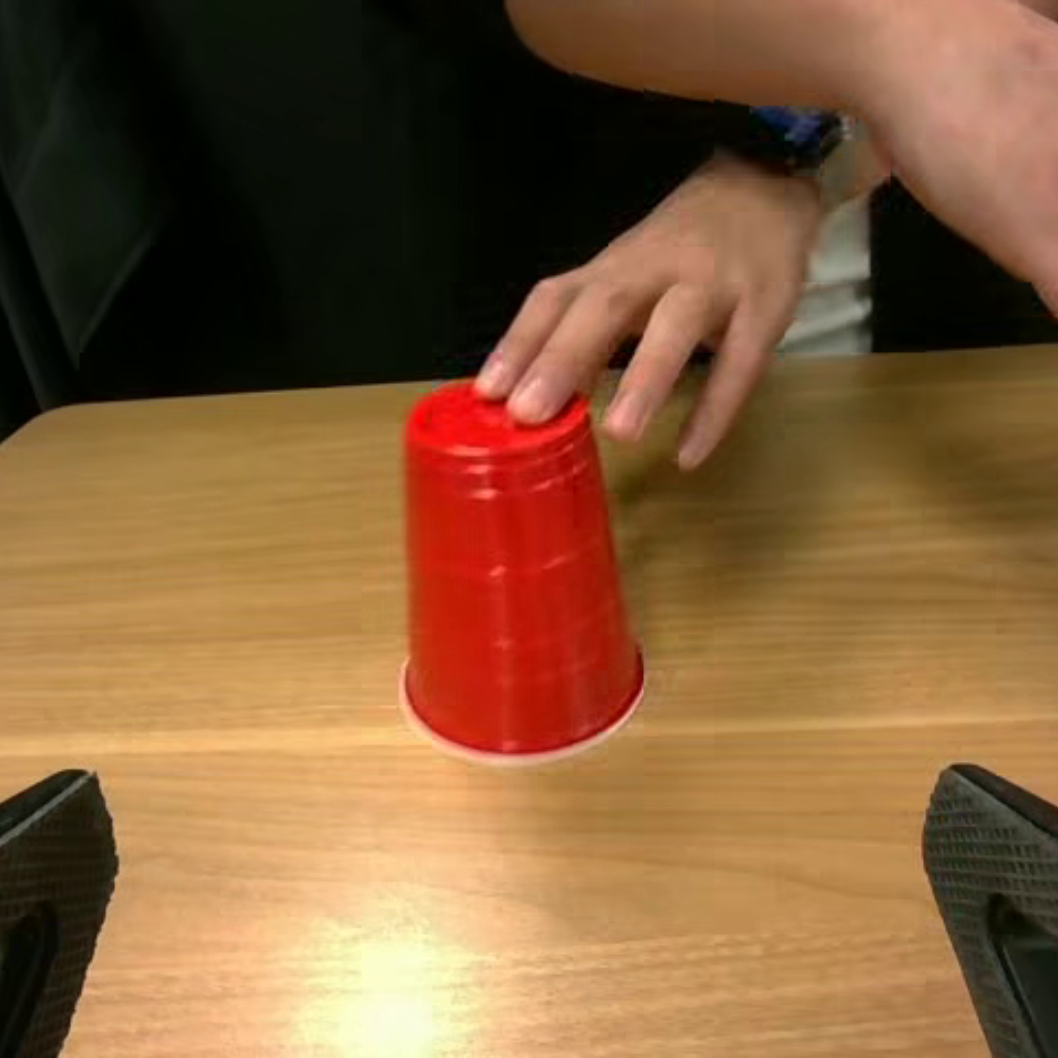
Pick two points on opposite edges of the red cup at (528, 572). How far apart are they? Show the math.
Real size ≈ 7.0 cm
Opposite edges: (410, 570), (617, 574)
Size in pixels = √((617 - 410)² + (574 - 570)²) = 207 px
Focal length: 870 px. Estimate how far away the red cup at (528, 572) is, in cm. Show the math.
Distance = focal length × real size / size in pixels = 870 × 7.0 / 207 = 29.4 cm
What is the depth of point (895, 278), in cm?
62.6
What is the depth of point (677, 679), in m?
0.33
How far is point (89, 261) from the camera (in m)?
0.66
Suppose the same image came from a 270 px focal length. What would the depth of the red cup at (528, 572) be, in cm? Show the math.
Distance = focal length × real size / size in pixels = 270 × 7.0 / 207 = 9.1 cm
